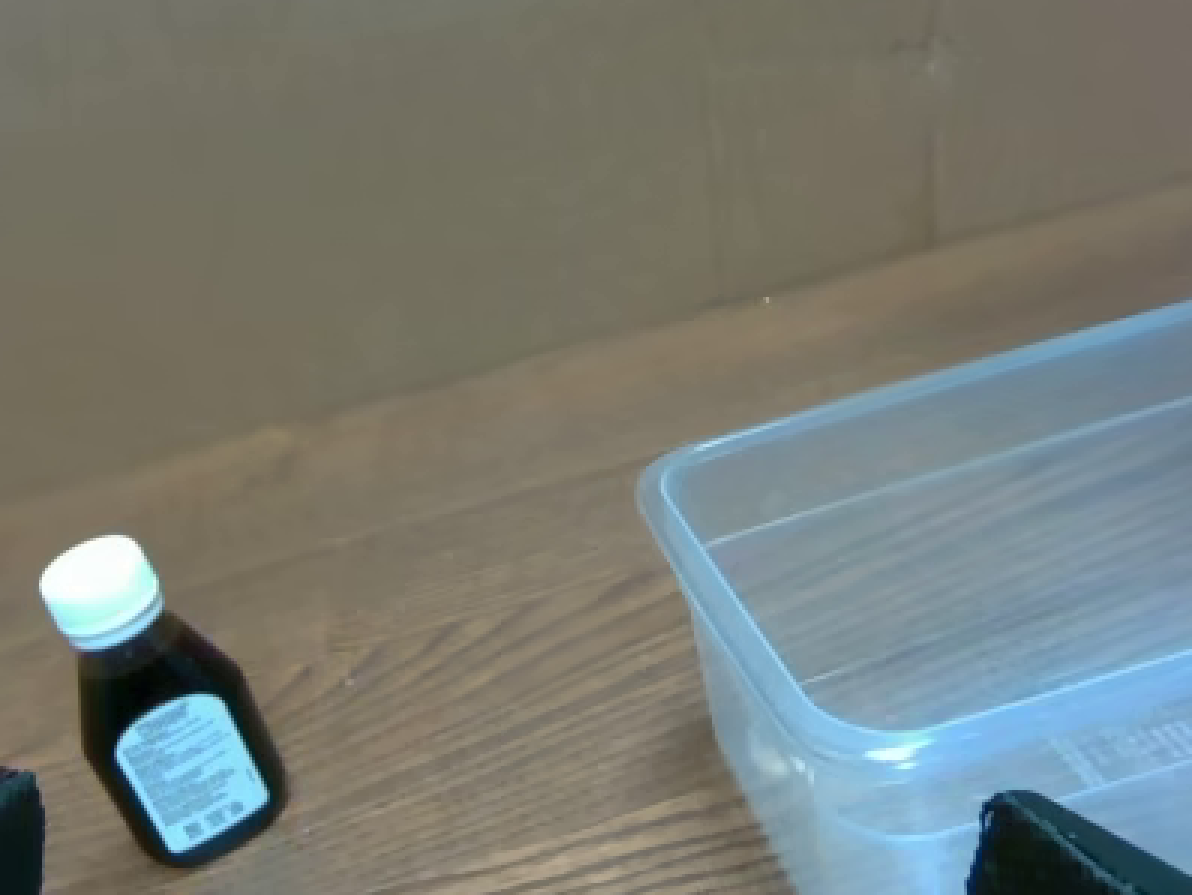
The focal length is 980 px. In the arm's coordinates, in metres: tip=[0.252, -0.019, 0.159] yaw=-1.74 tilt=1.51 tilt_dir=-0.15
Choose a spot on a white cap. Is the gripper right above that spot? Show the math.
White cap: at (97, 581)
Going straight down, the gripper lands: below the image
Gap right in the image ≈ -0.131 m
Gap up in the image ≈ 0.158 m
Image right, in the arm's axes = (cos(yaw), sin(yaw)) = (cos(-1.74), sin(-1.74)) = (-0.168, -0.986)
Image up, in the arm's axes = (-sin(yaw), cos(yaw)) = (0.986, -0.168)
Move = gap right · image right + gap up · image up = -0.131 · (-0.168, -0.986) + 0.158 · (0.986, -0.168) = (0.178, 0.103) m
Goal = tip + move = (0.252, -0.019) + (0.178, 0.103) = (0.430, 0.084) m
Length of the move = √(0.178² + 0.103²) = 0.206 m
Lined up (within 0.02 m)? 0.206 ≥ 0.02, so no
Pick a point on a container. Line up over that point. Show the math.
Container: at (1073, 569)
Going straight down, the gripper lands: below the image
Gap right in the image ≈ 0.175 m
Gap up in the image ≈ 0.223 m
Image right, in the arm's axes = (cos(yaw), sin(yaw)) = (cos(-1.74), sin(-1.74)) = (-0.168, -0.986)
Image up, in the arm's axes = (-sin(yaw), cos(yaw)) = (0.986, -0.168)
Move = gap right · image right + gap up · image up = 0.175 · (-0.168, -0.986) + 0.223 · (0.986, -0.168) = (0.190, -0.210) m
Goal = tip + move = (0.252, -0.019) + (0.190, -0.210) = (0.442, -0.229) m
Length of the move = √(0.190² + (-0.210)²) = 0.283 m
Lined up before the move (within 0.02 m)? 0.283 ≥ 0.02, so no
